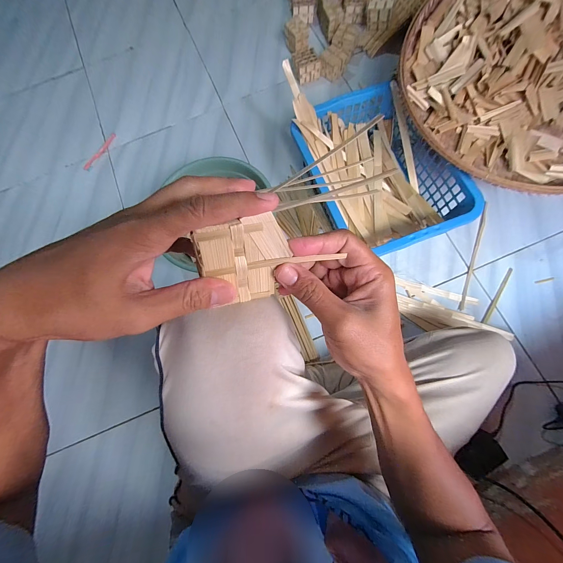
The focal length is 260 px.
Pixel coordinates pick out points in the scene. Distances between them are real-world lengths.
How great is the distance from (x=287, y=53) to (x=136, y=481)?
127.9 cm

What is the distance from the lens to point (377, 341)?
189 millimetres

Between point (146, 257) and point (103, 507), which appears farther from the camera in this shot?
point (103, 507)

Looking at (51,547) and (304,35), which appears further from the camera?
(304,35)

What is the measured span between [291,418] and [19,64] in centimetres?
138.9

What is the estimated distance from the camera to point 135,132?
2.611 ft

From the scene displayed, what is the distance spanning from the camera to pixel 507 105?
1.817 feet

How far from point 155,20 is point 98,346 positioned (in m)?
1.125

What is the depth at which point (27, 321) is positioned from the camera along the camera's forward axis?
13.7cm

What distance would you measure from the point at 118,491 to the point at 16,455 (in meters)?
0.507

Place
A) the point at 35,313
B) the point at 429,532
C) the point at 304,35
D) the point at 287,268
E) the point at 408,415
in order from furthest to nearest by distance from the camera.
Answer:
the point at 304,35 → the point at 429,532 → the point at 408,415 → the point at 287,268 → the point at 35,313

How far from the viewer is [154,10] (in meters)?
0.915

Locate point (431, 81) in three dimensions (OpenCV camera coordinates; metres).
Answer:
(0.340, -0.455, 0.581)

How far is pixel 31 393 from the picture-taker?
0.201 metres

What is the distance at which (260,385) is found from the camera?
0.694 feet

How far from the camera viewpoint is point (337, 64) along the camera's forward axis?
2.521 feet

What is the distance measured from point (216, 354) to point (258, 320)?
0.040 metres

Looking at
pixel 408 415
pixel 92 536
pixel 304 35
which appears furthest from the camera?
pixel 304 35

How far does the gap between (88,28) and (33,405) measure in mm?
1307

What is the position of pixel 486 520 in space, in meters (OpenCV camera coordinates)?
(0.214, 0.249, 0.266)

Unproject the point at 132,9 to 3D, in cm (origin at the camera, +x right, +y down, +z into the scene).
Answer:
(-53.7, -98.1, 92.0)

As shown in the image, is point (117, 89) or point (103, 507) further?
point (117, 89)

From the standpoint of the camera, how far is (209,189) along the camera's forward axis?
7.35 inches
